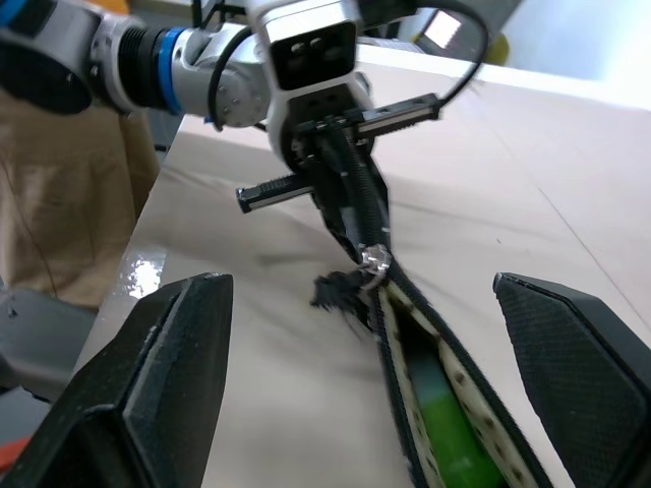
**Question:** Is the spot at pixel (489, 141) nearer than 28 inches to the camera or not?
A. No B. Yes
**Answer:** B

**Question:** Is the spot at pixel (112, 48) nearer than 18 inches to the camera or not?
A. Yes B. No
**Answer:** A

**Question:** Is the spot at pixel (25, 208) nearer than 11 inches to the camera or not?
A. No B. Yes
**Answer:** A

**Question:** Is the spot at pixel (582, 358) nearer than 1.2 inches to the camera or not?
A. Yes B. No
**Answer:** B

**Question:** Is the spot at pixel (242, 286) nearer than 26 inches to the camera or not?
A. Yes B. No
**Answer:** A

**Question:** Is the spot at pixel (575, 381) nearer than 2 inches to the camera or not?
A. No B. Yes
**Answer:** A

